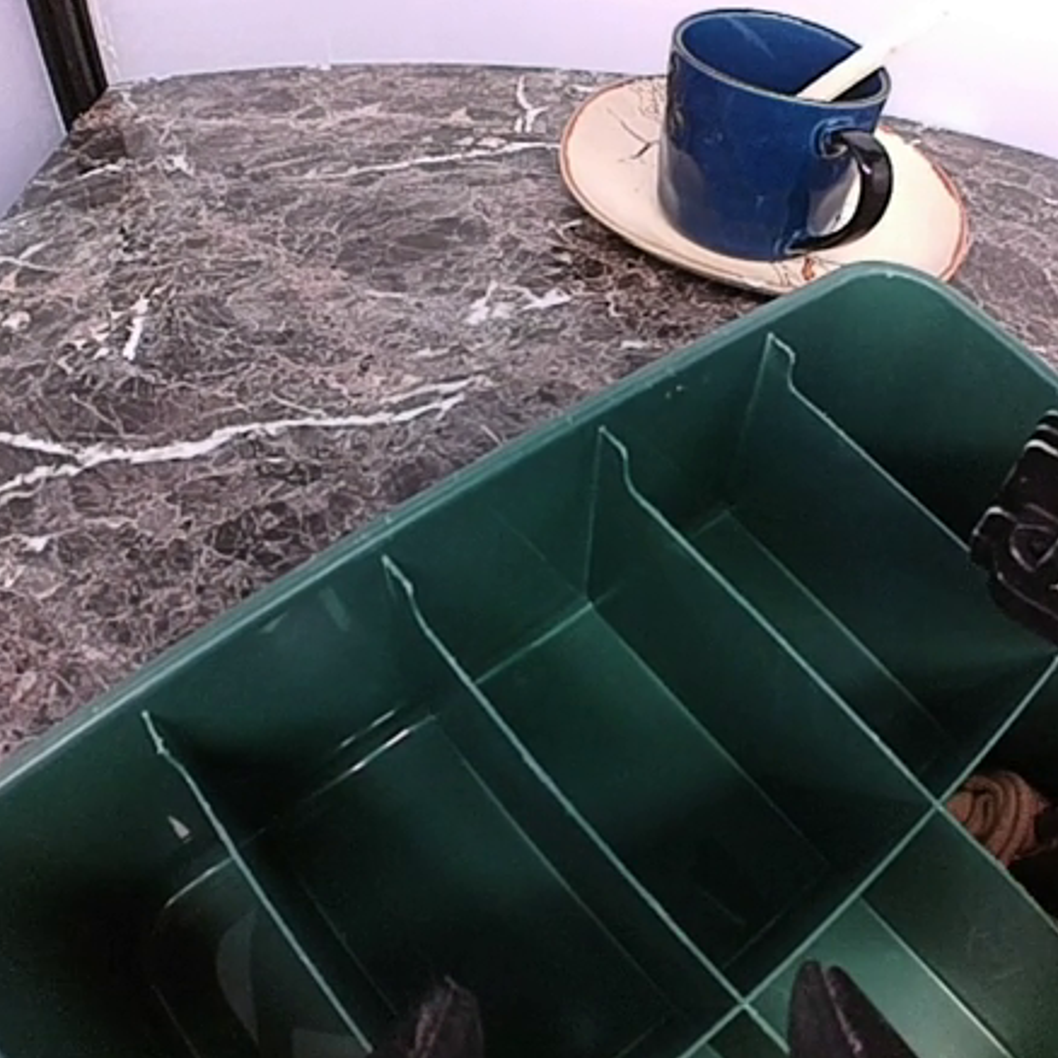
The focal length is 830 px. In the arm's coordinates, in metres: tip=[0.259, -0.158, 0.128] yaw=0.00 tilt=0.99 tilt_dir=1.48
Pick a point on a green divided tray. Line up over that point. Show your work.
Green divided tray: at (597, 740)
Spot straight below the gripper: (564, 1025)
Error right in the image ≈ 0.009 m
Error up in the image ≈ 0.080 m
Image right, in the arm's axes = (cos(yaw), sin(yaw)) = (cos(0.00), sin(0.00)) = (1.000, 0.000)
Image up, in the arm's axes = (-sin(yaw), cos(yaw)) = (0.000, 1.000)
Move = error right · image right + error up · image up = 0.009 · (1.000, 0.000) + 0.080 · (0.000, 1.000) = (0.009, 0.080) m
New position = tip + move = (0.259, -0.158) + (0.009, 0.080) = (0.268, -0.078) m
Length of the move = √(0.009² + 0.080²) = 0.081 m
Lined up already (within 0.02 m)? 0.081 ≥ 0.02, so no
